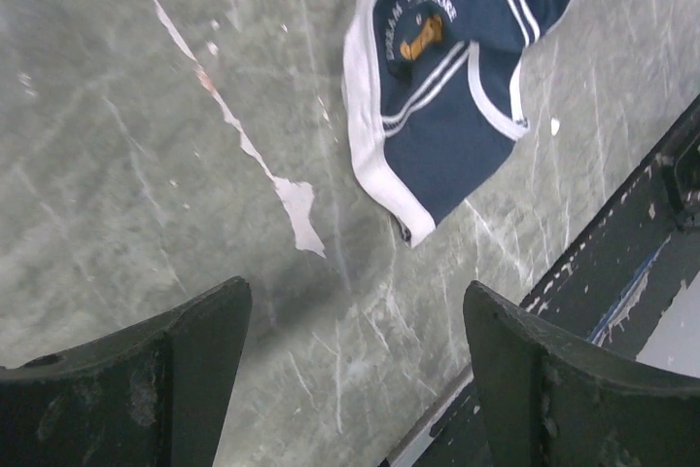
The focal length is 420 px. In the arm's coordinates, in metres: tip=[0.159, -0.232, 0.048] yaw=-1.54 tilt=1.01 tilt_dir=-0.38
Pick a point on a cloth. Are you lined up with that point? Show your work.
Cloth: at (437, 124)
Spot straight below the gripper: (312, 276)
Gap right in the image: about 0.056 m
Gap up in the image: about 0.071 m
Image right, in the arm's axes = (cos(yaw), sin(yaw)) = (cos(-1.54), sin(-1.54)) = (0.031, -1.000)
Image up, in the arm's axes = (-sin(yaw), cos(yaw)) = (1.000, 0.031)
Move = gap right * image right + gap up * image up = 0.056 * (0.031, -1.000) + 0.071 * (1.000, 0.031) = (0.073, -0.054) m
Goal = tip + move = (0.159, -0.232) + (0.073, -0.054) = (0.232, -0.286) m
Distance to move = sqrt(0.073^2 + (-0.054)^2) = 0.091 m
Lined up (within 0.02 m)? 0.091 >= 0.02, so no
